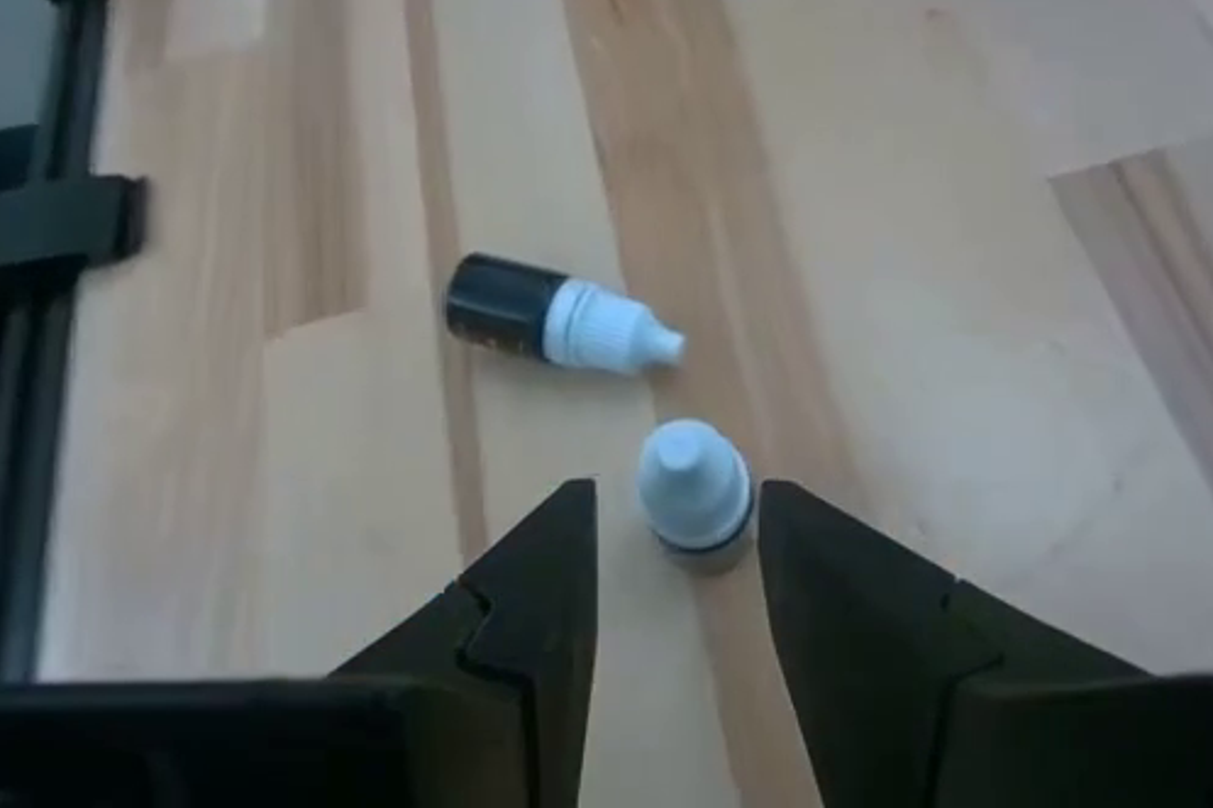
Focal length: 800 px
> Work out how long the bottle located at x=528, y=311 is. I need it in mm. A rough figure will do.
49 millimetres
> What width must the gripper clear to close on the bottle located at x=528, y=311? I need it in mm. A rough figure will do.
17 millimetres
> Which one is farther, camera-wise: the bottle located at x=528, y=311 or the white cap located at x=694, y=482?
the bottle
